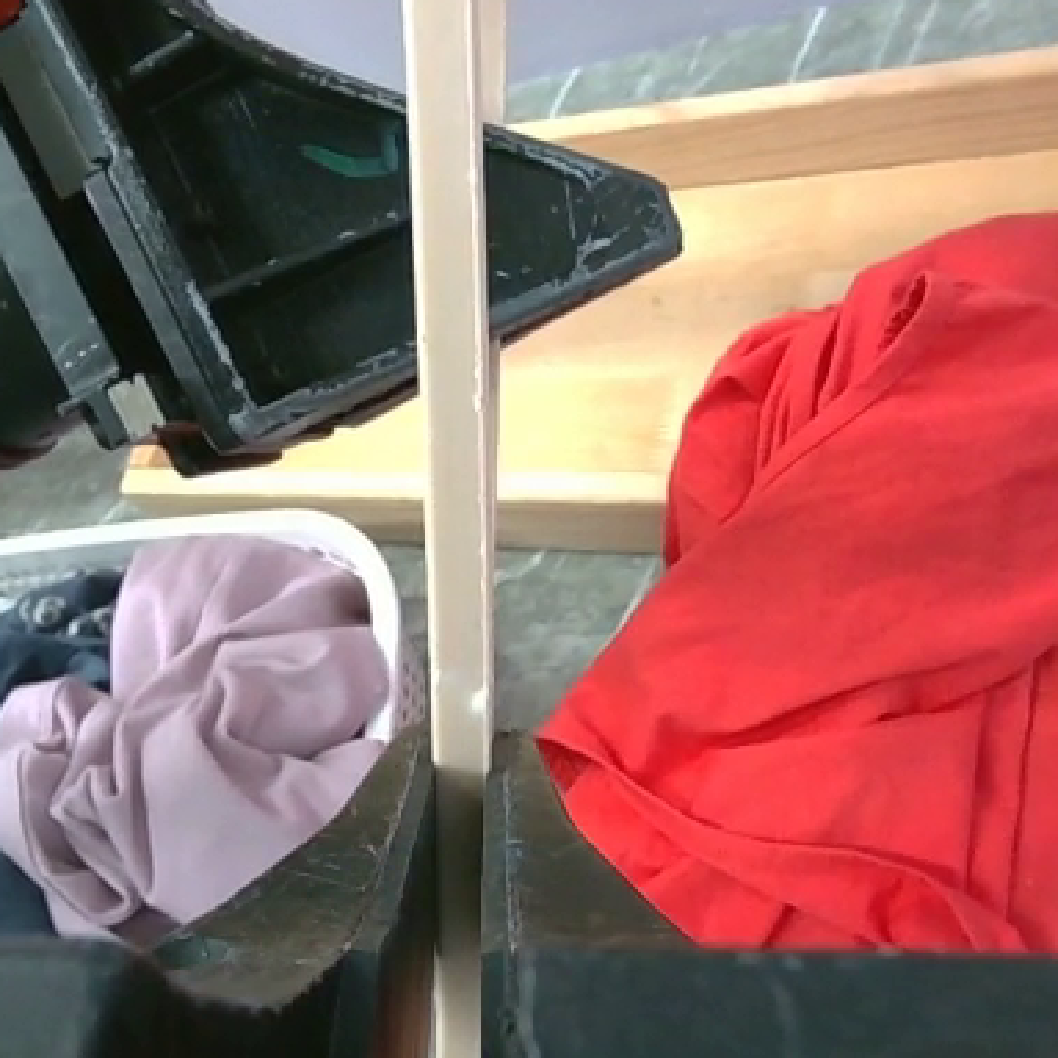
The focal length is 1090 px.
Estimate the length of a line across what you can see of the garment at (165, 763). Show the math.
True size ≈ 18.6 cm
Endpoints: (48, 893), (342, 567)
Apparent size = √((342 − 48)² + (893 − 567)²) = 439 px
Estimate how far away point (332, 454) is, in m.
0.62
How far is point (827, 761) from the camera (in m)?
0.41
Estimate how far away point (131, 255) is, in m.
0.18
